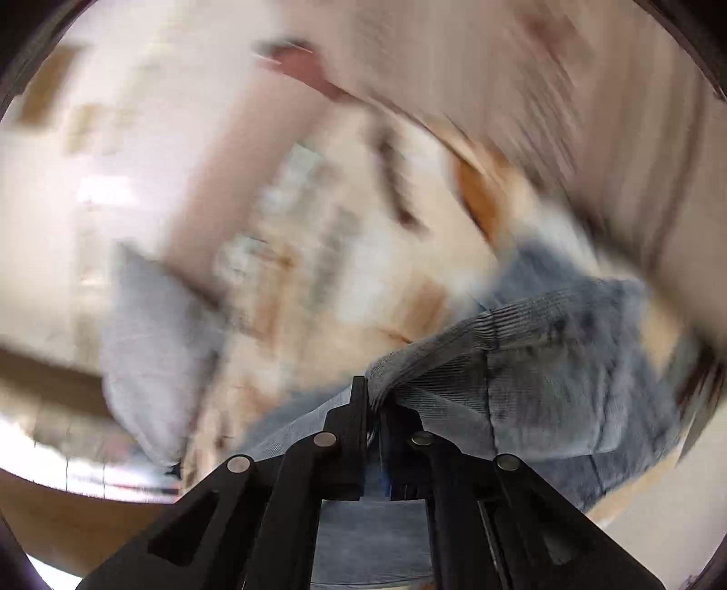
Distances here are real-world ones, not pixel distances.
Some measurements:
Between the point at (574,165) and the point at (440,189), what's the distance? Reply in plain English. In the real scene, the point at (574,165) and the point at (440,189) are separated by 5.3 inches, point to point.
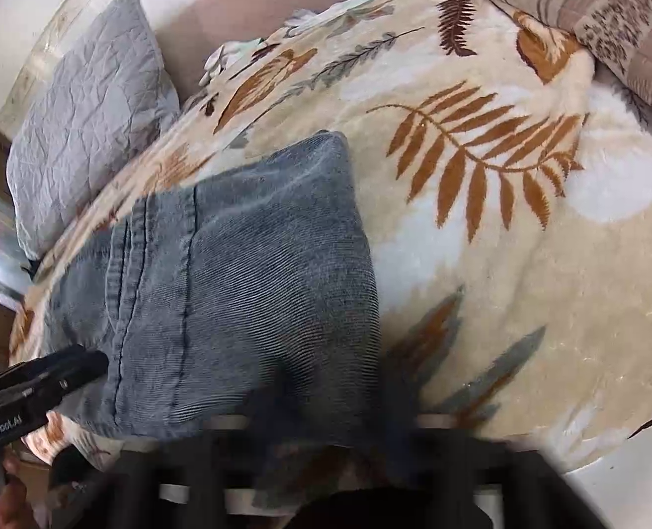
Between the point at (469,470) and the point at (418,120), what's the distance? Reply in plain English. In the real scene, the point at (469,470) and the point at (418,120) are separated by 8.2 inches, point to point.
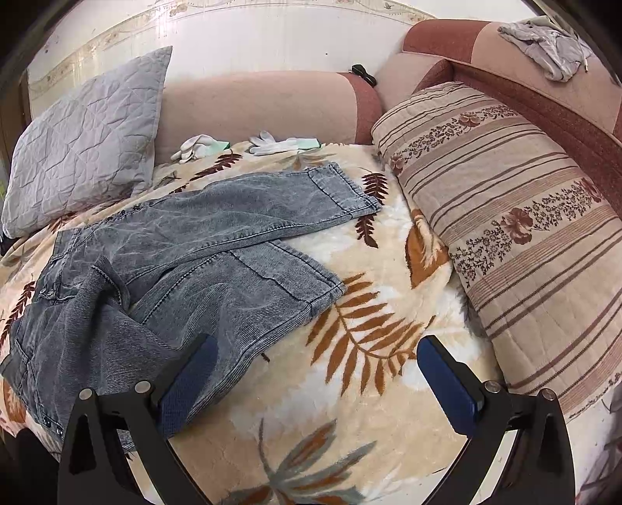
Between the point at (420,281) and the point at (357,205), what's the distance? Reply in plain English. In the real scene, the point at (420,281) and the point at (357,205) are separated by 6.6 inches, point to point.
